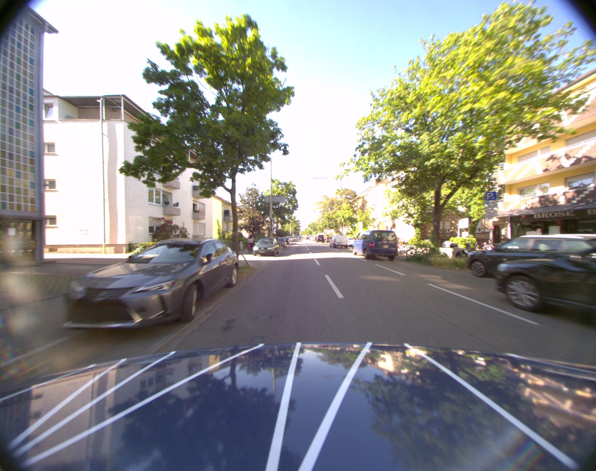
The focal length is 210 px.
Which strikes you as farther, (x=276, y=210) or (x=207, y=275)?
(x=276, y=210)

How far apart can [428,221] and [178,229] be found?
3043 centimetres

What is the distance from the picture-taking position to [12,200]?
31.0 feet

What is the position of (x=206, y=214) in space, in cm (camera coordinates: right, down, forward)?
(-1344, -332, 3038)

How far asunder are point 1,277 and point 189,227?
18.6 metres

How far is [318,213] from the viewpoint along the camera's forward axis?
6255cm

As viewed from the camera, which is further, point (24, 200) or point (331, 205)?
point (331, 205)

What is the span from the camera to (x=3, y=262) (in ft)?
30.3

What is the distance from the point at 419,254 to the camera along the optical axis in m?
12.4

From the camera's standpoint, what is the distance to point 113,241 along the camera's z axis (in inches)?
637

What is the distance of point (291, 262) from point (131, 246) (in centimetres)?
1350

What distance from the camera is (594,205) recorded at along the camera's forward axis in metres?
11.6

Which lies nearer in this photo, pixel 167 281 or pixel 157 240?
pixel 167 281

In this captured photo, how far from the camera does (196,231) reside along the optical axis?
90.7 feet

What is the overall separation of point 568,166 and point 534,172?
6.74 feet

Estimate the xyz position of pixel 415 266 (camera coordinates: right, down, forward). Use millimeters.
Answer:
(6246, 1532, 11203)

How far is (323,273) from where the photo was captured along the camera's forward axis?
29.1 ft

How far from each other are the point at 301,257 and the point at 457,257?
960cm

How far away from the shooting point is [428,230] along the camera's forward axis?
30811 millimetres

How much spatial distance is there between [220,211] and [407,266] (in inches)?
1286

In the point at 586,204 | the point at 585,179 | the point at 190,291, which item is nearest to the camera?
the point at 190,291

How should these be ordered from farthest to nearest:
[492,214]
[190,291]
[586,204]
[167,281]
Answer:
[586,204], [492,214], [190,291], [167,281]

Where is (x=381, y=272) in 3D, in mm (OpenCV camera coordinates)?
(3538, 1474, 9021)
